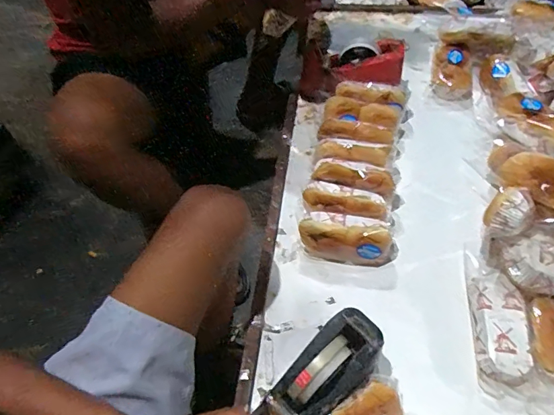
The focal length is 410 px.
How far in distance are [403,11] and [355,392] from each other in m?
0.885

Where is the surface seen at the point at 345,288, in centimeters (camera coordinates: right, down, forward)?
(10.7, 12.7, 64.0)

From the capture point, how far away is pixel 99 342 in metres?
0.444

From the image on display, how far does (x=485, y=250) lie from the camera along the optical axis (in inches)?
25.53

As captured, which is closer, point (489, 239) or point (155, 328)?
point (155, 328)

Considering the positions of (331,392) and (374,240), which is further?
(374,240)

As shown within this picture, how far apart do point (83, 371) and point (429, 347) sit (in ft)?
1.494

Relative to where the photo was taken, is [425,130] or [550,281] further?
[425,130]

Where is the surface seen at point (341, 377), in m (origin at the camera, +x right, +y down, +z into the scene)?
(0.079, 0.207, 0.494)

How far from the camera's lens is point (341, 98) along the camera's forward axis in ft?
2.490

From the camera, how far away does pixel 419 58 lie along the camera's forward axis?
89.2cm

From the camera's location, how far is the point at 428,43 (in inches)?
36.03

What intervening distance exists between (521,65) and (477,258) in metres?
0.429

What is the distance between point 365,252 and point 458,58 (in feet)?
1.569

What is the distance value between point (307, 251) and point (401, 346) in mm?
199

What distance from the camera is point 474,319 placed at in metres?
0.572

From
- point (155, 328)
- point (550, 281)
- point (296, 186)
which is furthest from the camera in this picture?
point (296, 186)

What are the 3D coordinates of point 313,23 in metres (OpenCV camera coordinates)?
(0.087, -0.434, 0.969)

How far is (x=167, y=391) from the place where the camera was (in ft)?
1.575

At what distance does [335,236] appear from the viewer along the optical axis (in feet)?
2.063

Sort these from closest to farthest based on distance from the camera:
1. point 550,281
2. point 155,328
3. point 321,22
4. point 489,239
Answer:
1. point 155,328
2. point 550,281
3. point 489,239
4. point 321,22

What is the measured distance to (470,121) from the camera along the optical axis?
31.23 inches

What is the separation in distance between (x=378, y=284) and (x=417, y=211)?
158 mm
